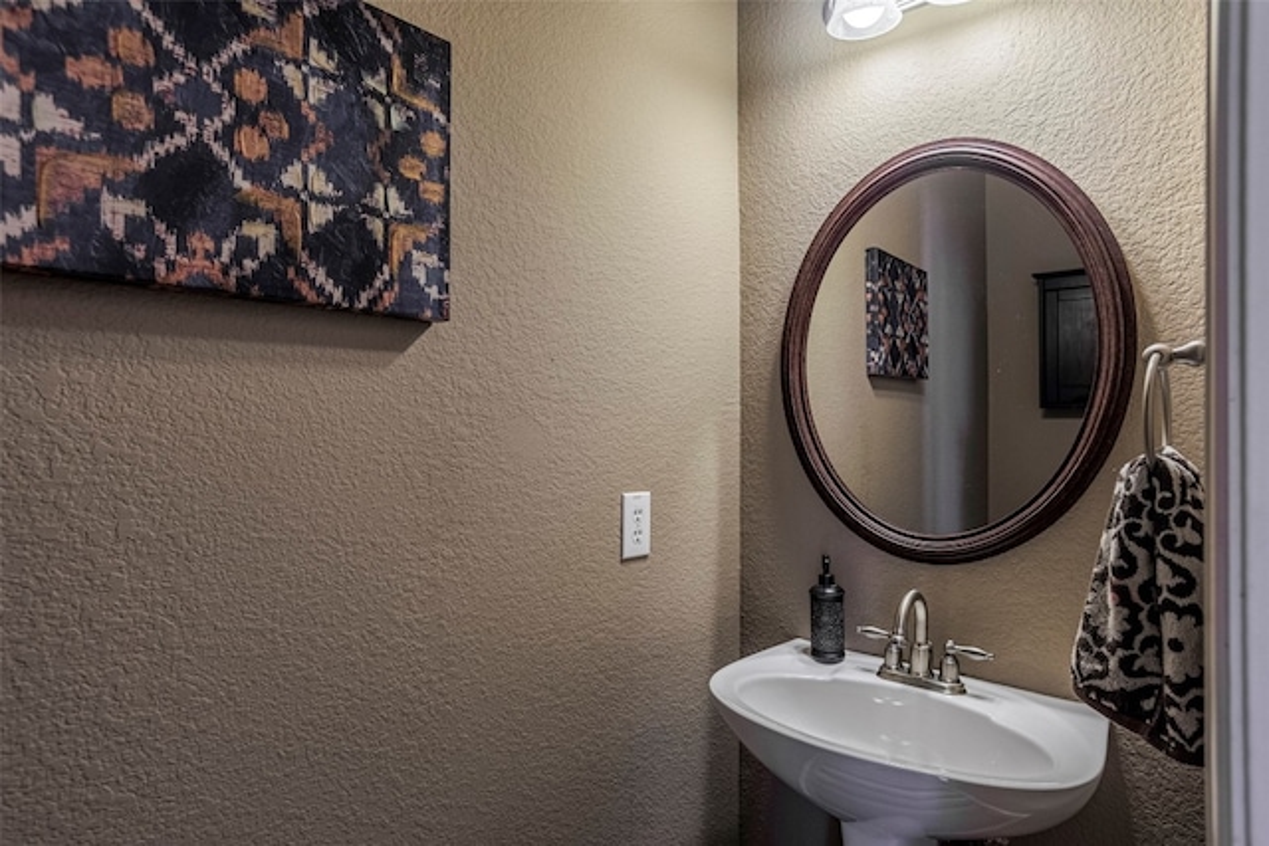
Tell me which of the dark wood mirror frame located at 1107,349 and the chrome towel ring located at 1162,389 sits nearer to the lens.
The chrome towel ring.

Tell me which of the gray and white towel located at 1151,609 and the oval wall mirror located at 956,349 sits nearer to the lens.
The gray and white towel.

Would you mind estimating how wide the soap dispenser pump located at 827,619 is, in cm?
Approx. 6.4 cm.

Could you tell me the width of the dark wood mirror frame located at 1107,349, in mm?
Approx. 634 mm.

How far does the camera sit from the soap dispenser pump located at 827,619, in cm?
Approx. 180.7 cm.

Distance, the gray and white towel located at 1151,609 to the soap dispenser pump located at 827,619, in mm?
Approx. 708 mm.

